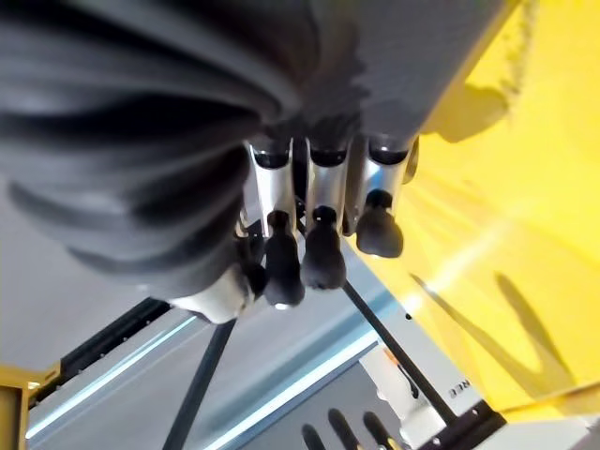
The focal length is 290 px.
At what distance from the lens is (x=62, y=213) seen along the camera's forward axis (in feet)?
0.217

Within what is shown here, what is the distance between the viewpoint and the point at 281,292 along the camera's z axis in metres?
0.115

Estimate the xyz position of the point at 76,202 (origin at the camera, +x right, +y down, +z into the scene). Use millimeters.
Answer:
(-44, -8, 62)

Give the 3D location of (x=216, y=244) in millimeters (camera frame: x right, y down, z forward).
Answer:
(-19, 1, 80)

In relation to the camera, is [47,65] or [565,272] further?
[565,272]

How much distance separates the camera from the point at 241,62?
0.057 meters

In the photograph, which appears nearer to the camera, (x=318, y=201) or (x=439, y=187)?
(x=318, y=201)

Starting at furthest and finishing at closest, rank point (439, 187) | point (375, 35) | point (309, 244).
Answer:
point (439, 187), point (309, 244), point (375, 35)

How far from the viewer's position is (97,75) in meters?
0.049

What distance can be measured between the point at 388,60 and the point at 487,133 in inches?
2.63

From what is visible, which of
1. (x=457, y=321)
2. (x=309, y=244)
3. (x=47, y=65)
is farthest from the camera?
(x=457, y=321)

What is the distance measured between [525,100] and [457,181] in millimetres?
54

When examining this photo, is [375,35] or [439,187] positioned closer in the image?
[375,35]

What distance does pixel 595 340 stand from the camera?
134 mm

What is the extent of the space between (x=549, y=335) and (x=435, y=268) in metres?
0.074

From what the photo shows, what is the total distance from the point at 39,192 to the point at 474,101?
0.468 feet

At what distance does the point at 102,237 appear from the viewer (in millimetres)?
69

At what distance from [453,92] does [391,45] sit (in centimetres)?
6.4

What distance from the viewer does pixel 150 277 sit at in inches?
3.18

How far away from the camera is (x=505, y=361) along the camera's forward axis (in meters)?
0.211

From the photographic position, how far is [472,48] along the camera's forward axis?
9.1 cm

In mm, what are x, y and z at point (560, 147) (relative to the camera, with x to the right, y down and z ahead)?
(90, -30, 97)

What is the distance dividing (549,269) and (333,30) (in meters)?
0.138
